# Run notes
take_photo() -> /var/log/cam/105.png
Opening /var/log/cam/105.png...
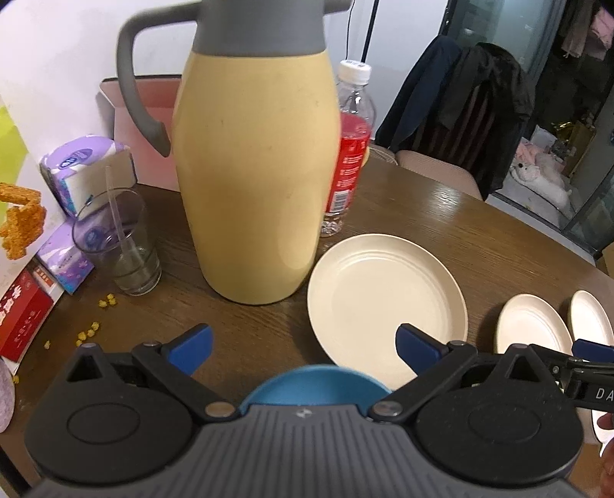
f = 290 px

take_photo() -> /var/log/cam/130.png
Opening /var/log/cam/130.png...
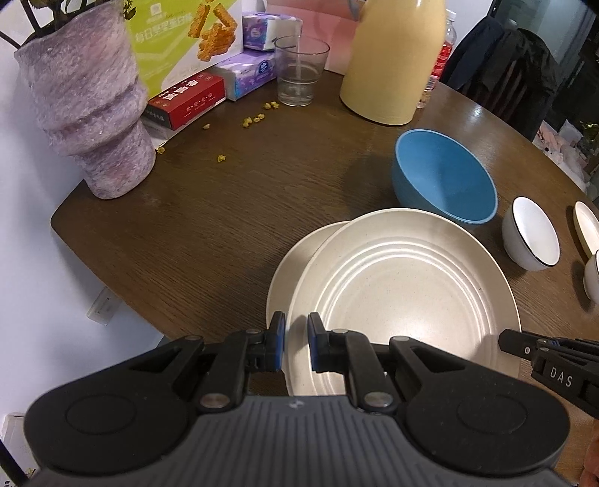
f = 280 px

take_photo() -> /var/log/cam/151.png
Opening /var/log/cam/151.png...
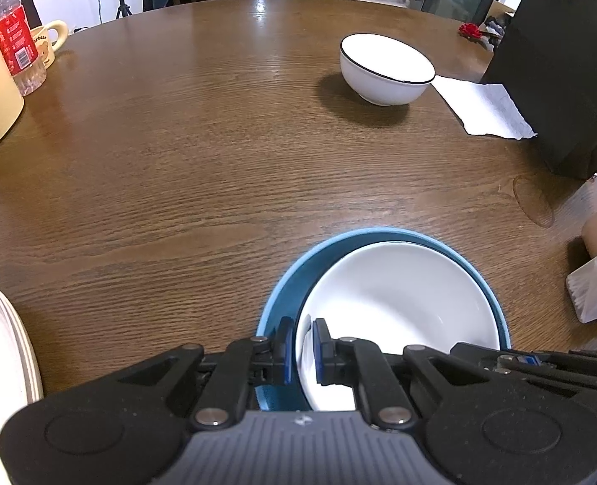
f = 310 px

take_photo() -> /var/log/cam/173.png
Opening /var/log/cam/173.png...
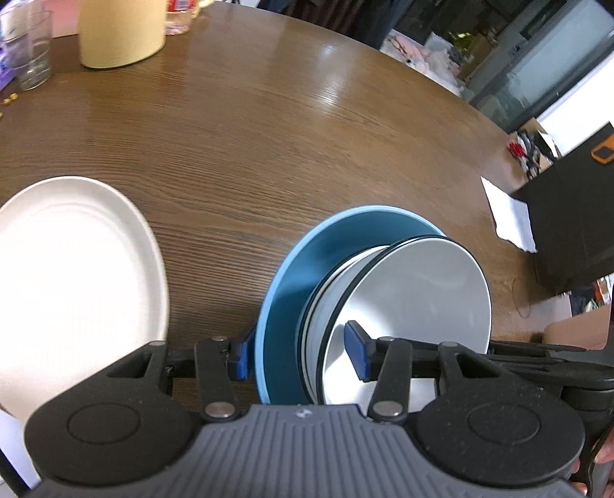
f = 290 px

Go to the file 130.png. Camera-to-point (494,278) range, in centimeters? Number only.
19.3
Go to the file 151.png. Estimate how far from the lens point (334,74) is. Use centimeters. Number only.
36.4
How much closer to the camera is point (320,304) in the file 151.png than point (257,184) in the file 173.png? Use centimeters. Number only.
13.1
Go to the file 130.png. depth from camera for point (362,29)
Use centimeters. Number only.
31.4
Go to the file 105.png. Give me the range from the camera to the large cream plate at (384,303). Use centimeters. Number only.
32.9
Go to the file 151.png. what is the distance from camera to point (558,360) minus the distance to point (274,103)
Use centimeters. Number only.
-21.2
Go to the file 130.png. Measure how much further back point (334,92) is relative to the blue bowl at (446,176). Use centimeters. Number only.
10.8
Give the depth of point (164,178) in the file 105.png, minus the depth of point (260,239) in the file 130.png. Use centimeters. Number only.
8.8
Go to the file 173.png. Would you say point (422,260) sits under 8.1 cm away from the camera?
No.
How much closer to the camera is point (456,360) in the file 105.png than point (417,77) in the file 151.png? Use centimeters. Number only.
24.1
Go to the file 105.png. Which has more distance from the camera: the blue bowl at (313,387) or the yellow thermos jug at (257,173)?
blue bowl
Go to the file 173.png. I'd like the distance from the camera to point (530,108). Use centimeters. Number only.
181.3
